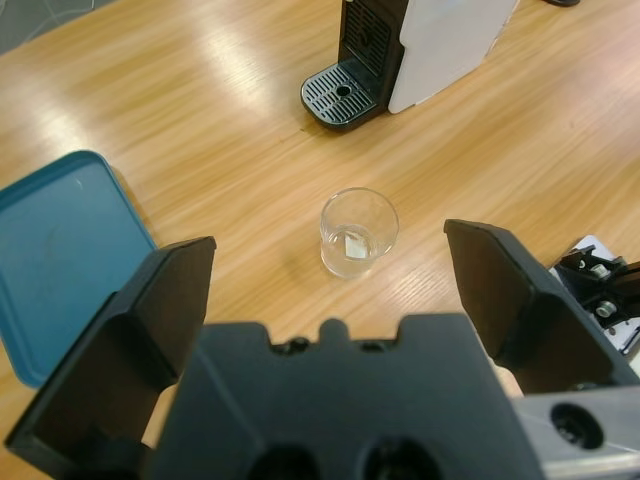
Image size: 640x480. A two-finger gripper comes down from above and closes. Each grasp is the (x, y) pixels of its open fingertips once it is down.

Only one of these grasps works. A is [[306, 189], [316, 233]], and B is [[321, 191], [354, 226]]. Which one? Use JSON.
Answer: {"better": "B", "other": "finger_hits_object"}

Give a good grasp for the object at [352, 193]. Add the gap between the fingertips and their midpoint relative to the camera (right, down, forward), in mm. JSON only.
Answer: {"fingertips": [[314, 244], [399, 217]], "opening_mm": 90, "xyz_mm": [30, -28, 289]}

